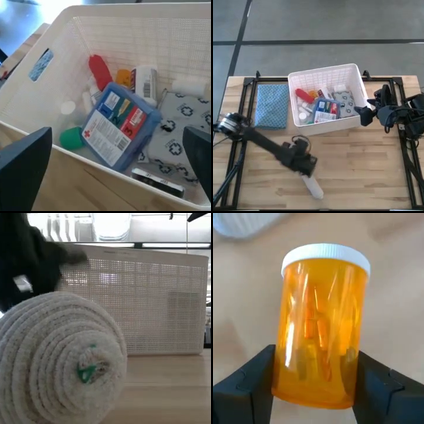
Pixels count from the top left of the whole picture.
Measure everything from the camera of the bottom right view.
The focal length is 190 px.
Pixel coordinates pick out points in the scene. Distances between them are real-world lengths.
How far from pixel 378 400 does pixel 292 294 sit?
5.3cm

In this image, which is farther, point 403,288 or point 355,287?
point 403,288

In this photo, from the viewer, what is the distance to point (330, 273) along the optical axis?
8.1 centimetres

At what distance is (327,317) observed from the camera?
0.079 metres

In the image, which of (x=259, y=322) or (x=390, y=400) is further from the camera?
(x=259, y=322)

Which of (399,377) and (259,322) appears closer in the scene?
(399,377)

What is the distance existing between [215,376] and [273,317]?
0.061 metres

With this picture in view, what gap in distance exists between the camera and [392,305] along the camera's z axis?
0.158 meters

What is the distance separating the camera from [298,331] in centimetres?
8.0

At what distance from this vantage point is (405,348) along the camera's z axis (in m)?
0.156

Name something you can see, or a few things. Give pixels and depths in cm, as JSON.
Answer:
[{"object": "orange vial", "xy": [319, 324], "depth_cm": 7.9}]

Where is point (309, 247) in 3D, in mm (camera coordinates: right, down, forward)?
(-4, -30, 82)

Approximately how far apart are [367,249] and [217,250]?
4.71 inches

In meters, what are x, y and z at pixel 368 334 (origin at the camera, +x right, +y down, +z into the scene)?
(0.038, 0.012, 0.152)

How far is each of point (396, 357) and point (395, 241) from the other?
3.69 inches

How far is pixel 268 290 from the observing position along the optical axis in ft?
0.468

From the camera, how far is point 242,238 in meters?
0.143

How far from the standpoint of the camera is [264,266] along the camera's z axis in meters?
0.144
